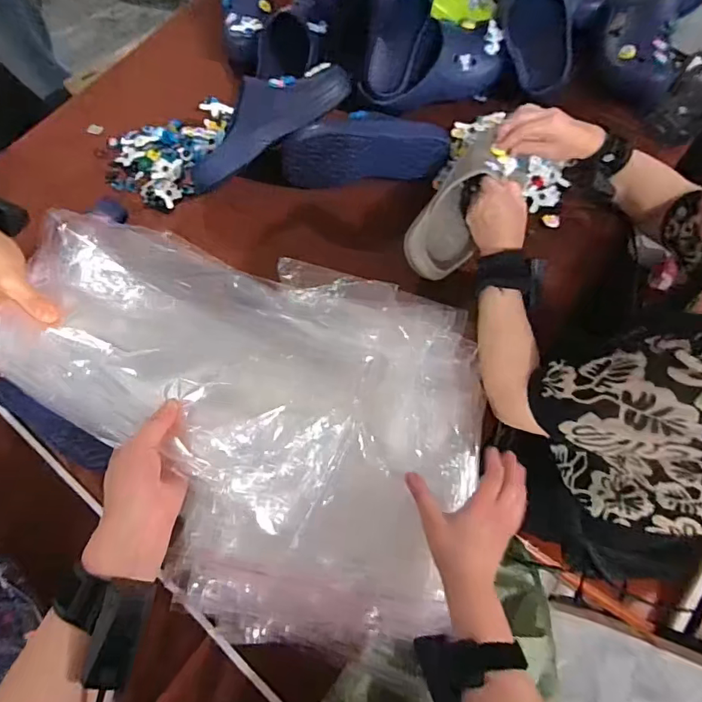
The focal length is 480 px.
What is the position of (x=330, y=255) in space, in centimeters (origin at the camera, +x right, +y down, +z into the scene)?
(-4.1, -17.4, 86.1)

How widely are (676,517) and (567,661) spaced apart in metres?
0.958

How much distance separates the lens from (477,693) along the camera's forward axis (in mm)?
434

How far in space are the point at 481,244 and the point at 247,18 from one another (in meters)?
0.663

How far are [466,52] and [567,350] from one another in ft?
1.946

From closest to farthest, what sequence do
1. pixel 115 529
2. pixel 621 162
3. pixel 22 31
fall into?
1. pixel 115 529
2. pixel 621 162
3. pixel 22 31

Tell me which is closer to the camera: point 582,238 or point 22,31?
point 582,238

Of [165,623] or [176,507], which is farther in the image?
[165,623]

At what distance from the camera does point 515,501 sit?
540 mm

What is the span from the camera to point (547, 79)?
91.2 cm

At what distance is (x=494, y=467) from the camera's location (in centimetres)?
55.4

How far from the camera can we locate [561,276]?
0.864 m

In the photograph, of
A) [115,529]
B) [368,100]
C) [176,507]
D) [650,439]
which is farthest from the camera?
[368,100]

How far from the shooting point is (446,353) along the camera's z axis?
0.672m

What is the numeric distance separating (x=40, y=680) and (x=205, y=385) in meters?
0.267

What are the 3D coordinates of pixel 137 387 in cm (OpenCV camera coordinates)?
(-21.2, 3.6, 45.1)

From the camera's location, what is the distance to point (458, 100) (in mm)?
956

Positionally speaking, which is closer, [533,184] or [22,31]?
[533,184]

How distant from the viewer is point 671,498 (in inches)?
25.98

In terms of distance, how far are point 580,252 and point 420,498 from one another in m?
0.554

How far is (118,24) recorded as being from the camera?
6.809 ft

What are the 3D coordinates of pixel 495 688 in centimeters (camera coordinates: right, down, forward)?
(12.5, 29.8, 43.3)

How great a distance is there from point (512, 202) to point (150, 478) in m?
0.574
